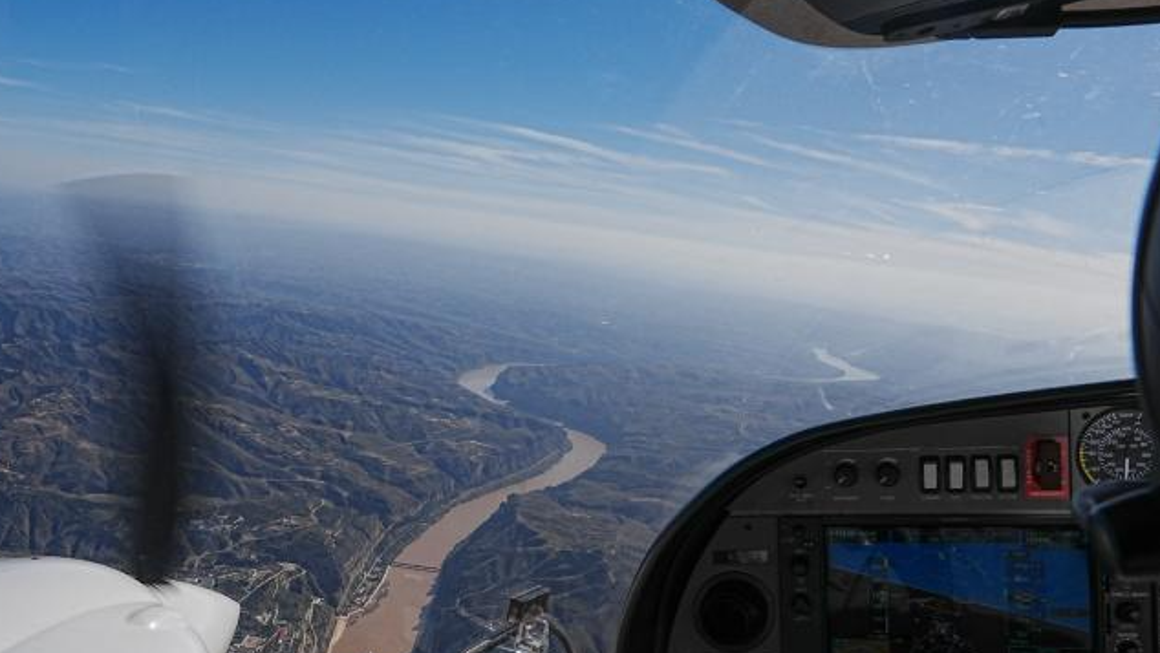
Compute the norm of the vector from the avionics display screen located at column 961, row 620 to the instrument panel located at column 970, row 630.
Answer: 0.011 metres
